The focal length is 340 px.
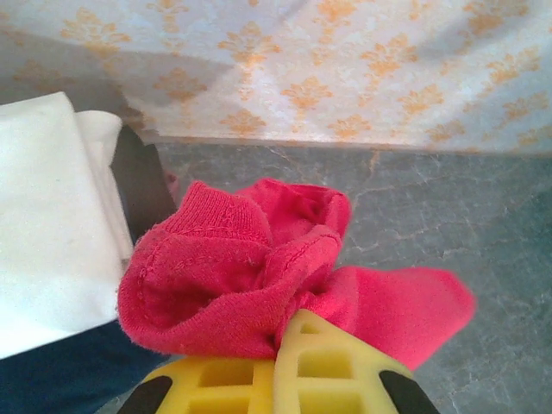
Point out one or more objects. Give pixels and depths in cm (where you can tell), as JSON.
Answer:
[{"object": "dark navy t-shirt", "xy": [70, 375], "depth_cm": 23.8}, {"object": "red cloth", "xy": [234, 276]}, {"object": "folded white t-shirt", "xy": [43, 216], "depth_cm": 22.5}]

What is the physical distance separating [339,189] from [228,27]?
25.0 centimetres

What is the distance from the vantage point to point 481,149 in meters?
0.516

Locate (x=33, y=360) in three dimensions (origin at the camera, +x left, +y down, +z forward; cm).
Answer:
(16.3, 10.5, 22.9)

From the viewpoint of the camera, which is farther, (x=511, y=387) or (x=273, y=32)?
(x=511, y=387)

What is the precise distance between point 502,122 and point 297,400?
0.533 metres

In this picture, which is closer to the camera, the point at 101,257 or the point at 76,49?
the point at 101,257

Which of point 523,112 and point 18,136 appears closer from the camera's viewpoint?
point 18,136

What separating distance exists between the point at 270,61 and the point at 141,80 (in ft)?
0.463

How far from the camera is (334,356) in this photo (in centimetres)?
7.4

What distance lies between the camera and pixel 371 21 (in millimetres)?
304

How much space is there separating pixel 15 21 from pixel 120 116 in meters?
0.139

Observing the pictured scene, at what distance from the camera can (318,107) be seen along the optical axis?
1.367ft

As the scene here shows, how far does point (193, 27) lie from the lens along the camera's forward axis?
0.302m

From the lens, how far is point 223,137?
0.468 m

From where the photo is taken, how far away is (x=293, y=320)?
3.39 inches

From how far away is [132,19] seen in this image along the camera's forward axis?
0.293 metres

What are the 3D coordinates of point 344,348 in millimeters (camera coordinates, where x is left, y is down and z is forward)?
(-16, 30, 73)
